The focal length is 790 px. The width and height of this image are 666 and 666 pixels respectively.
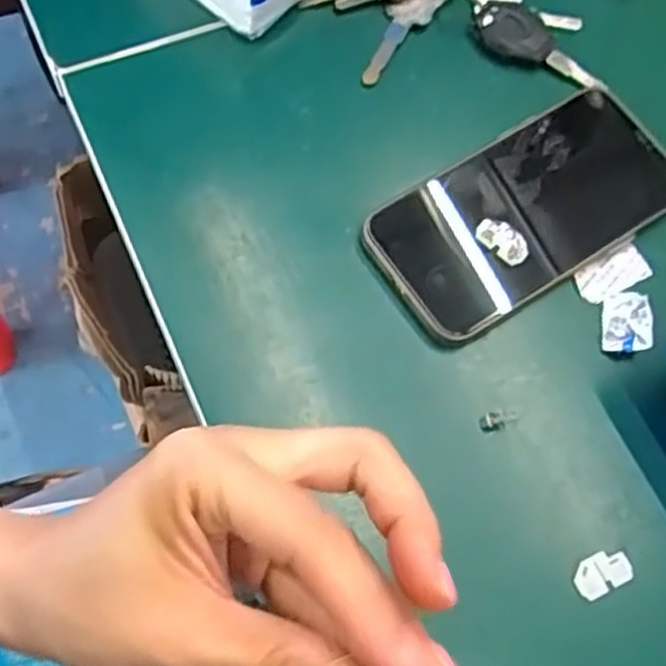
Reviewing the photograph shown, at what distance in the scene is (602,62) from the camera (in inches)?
18.35

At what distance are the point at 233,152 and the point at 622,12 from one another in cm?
24.1

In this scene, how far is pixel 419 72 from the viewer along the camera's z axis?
1.461 ft

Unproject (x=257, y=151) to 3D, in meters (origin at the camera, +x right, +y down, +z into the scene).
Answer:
(-0.039, -0.093, 0.414)

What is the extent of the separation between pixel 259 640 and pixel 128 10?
1.269 ft

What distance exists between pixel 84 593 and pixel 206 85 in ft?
0.977

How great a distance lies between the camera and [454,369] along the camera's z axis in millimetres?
385

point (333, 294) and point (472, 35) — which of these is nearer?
point (333, 294)

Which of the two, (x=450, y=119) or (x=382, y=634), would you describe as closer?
(x=382, y=634)

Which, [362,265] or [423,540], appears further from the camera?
[362,265]

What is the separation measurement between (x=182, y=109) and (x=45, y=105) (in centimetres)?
97.4

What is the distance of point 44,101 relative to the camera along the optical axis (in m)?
1.279

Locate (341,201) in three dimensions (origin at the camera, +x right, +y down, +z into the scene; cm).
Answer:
(0.4, -6.6, 40.7)

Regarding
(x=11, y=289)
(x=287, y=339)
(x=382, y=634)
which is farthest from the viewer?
(x=11, y=289)

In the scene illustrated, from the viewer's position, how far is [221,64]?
0.435m

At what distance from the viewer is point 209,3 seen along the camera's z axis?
0.430m

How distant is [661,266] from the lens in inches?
16.51

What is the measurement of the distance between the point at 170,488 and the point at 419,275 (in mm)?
218

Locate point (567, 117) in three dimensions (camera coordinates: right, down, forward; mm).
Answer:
(122, -112, 433)

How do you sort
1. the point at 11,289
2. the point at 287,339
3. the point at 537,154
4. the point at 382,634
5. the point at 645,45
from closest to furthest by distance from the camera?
the point at 382,634 → the point at 287,339 → the point at 537,154 → the point at 645,45 → the point at 11,289

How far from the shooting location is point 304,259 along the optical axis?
39.6cm

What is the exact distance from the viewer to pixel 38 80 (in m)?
1.265

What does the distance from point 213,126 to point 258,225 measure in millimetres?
62
